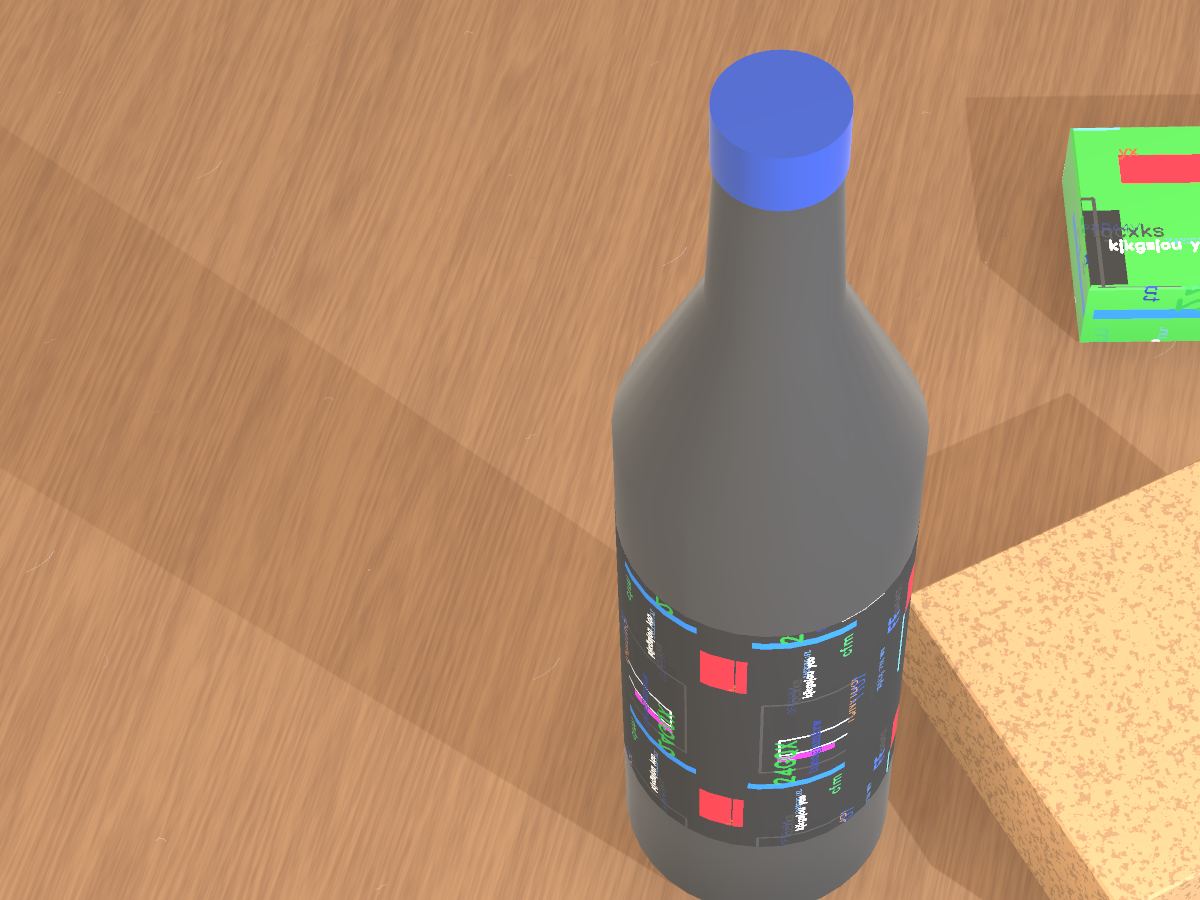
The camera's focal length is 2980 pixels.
1. The spot at pixel <912, 633> vs the bottle at <766, 519>: is the first one farther from the camera? Answer yes or no.
yes
2. Depth-wise, which is further back, the spot at pixel <639, 586> or the spot at pixel <910, 110>?
the spot at pixel <910, 110>
3. What's the z-distance of the spot at pixel <1090, 789> from the camera?
81.7 centimeters
4. farther from camera: the spot at pixel <803, 92> than the spot at pixel <1042, 560>? Answer yes or no.
no
5. How far back from the lens is the spot at pixel <1165, 767>?
82.0 centimeters
6. Measure the spot at pixel <1090, 789> to the bottle at <766, 519>, straight line.
17.9 centimeters
